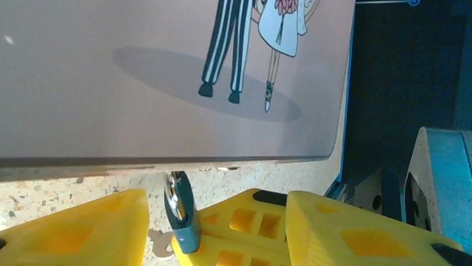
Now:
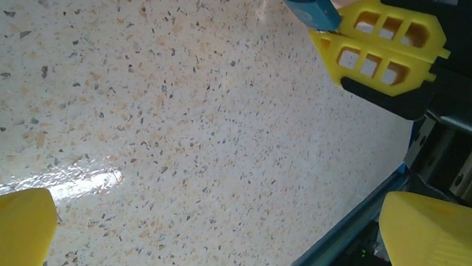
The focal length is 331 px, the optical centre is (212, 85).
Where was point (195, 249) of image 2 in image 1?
out of view
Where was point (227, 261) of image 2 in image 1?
out of view
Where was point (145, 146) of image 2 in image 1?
out of view
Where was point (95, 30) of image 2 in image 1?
out of view
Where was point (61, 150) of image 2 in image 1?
out of view
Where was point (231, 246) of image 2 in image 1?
out of view
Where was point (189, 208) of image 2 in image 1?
out of view
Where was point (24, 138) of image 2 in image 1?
out of view
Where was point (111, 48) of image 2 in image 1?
out of view
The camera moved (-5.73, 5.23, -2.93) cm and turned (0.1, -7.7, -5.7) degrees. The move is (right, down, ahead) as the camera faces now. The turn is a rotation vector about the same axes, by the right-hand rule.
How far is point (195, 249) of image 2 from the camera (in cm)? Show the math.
In image 1: out of view, so can't triangulate
Depth by eye ≈ 19.6 cm
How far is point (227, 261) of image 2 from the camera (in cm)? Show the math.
In image 1: out of view, so can't triangulate
Depth by eye ≈ 22.3 cm
